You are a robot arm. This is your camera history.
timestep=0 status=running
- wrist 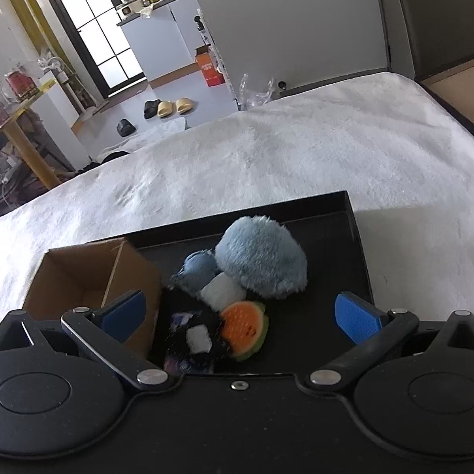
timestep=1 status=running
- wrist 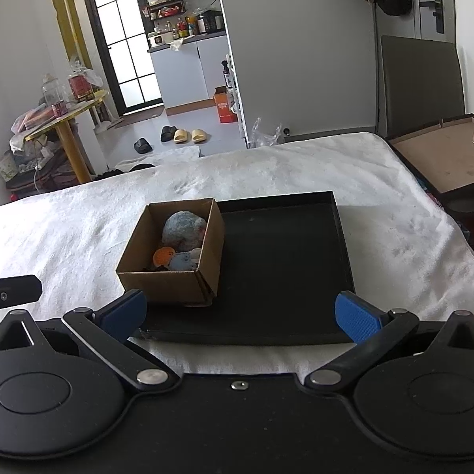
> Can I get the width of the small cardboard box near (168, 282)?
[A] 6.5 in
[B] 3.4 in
A
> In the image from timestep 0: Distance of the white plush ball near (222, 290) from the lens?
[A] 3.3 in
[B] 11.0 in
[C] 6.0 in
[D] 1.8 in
B
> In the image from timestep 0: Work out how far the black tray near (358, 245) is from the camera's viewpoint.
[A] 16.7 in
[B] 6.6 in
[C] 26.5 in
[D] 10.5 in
D
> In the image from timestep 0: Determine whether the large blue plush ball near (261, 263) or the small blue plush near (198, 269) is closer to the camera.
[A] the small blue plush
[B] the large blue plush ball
B
